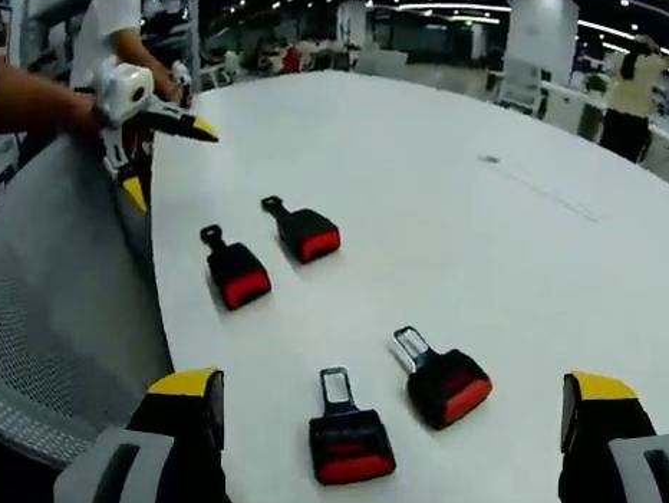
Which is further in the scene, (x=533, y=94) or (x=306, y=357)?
(x=533, y=94)

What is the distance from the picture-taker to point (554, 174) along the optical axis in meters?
0.470

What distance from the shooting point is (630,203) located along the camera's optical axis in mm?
410

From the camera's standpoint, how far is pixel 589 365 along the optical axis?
202 millimetres

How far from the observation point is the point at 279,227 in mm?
338

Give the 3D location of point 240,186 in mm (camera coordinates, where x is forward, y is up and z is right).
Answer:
(425, 92, -139)

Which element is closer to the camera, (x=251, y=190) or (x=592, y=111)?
(x=251, y=190)

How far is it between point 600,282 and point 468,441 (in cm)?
27.2

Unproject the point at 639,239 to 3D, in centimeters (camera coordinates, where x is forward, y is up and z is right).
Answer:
(32.8, 0.8, 52.0)

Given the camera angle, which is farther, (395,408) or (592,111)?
(592,111)

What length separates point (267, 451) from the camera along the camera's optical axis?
0.181 meters

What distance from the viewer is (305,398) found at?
0.212m

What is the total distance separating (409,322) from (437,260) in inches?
3.44

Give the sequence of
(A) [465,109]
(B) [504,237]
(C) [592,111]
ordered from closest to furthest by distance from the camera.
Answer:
(B) [504,237] → (A) [465,109] → (C) [592,111]

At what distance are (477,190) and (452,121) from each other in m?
0.336

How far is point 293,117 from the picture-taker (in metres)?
0.641

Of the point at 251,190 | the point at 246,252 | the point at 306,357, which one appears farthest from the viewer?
the point at 251,190

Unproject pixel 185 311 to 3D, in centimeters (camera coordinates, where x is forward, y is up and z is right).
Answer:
(26.8, -5.9, -14.5)

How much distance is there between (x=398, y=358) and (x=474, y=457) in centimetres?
10.3

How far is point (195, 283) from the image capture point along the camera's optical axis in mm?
293

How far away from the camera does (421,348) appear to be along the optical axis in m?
0.232

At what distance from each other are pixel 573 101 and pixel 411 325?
2807mm

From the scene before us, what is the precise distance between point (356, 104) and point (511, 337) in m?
0.672
